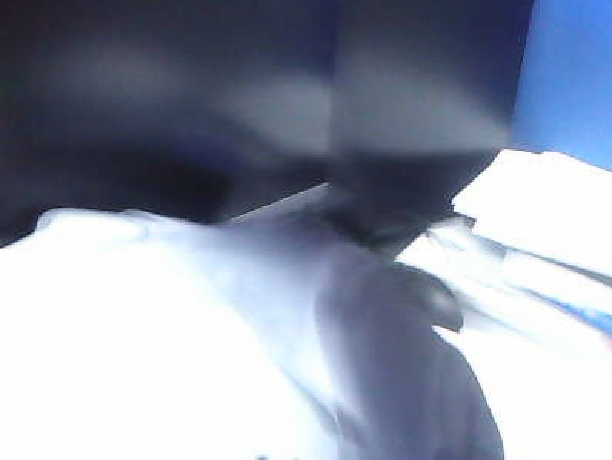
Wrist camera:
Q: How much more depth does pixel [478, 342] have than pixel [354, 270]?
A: Around 0.237 meters.
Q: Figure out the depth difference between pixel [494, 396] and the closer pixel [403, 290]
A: Around 0.143 meters.
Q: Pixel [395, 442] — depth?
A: Around 0.452 meters.
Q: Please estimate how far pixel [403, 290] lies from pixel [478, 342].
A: Around 0.261 meters.
